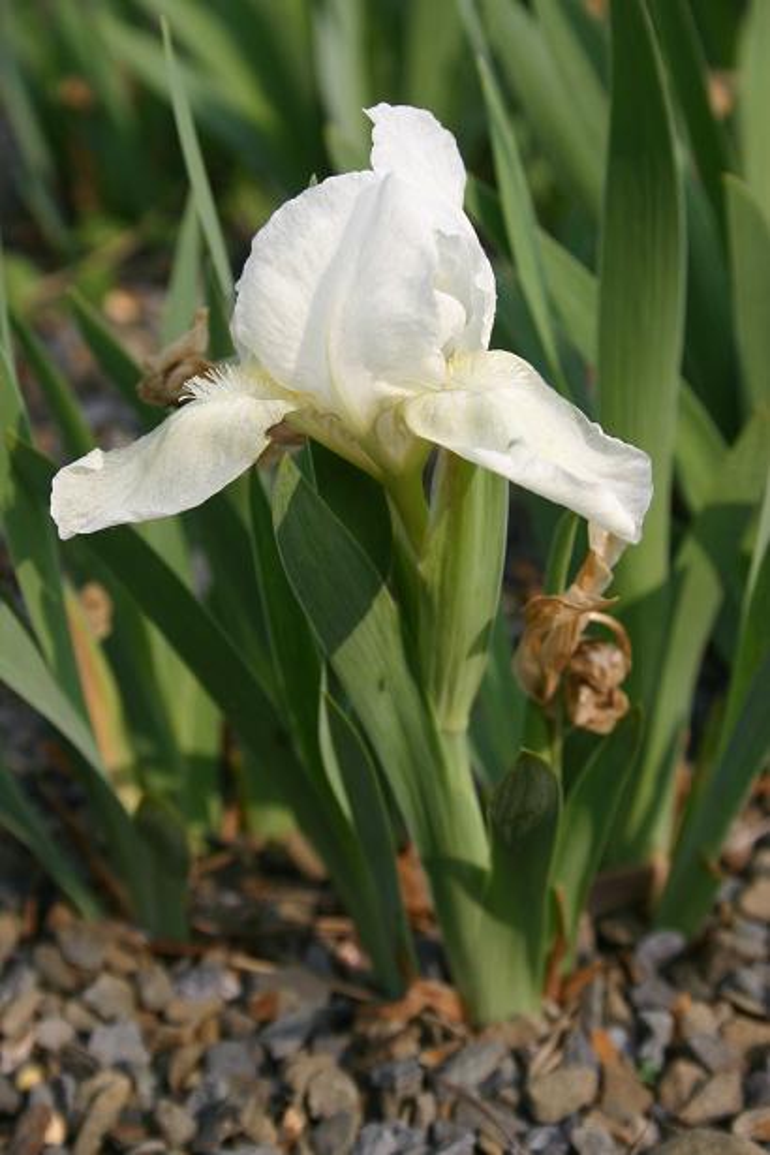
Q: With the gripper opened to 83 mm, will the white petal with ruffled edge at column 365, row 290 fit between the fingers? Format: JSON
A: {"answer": true}
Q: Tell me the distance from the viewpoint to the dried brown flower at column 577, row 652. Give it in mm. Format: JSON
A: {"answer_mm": 312}
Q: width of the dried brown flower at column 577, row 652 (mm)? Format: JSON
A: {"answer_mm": 15}
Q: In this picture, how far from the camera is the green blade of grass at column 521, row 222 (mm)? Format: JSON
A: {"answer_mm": 338}
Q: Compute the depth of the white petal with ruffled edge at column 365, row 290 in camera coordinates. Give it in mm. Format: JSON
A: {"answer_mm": 266}
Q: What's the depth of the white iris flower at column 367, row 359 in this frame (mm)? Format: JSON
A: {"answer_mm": 269}
